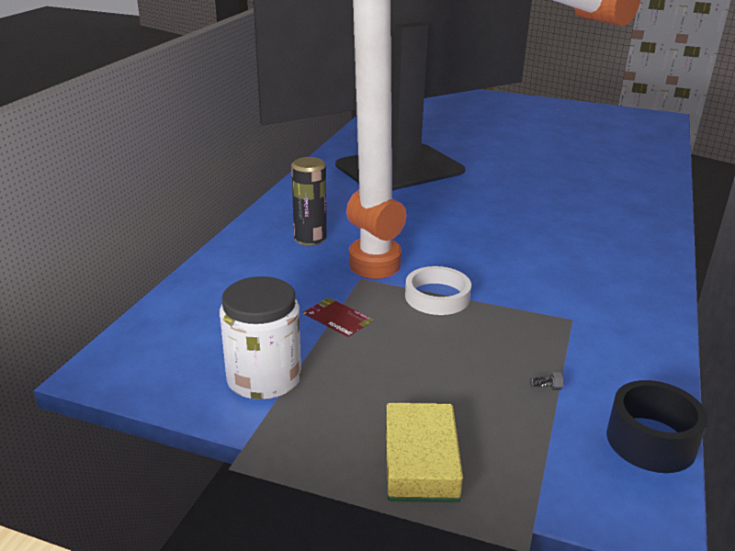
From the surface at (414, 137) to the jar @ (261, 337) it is 0.72 m.
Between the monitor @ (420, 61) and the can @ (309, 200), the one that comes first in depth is the can.
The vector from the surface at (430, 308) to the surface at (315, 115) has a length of 0.48 m.
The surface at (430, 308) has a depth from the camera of 1.02 m.
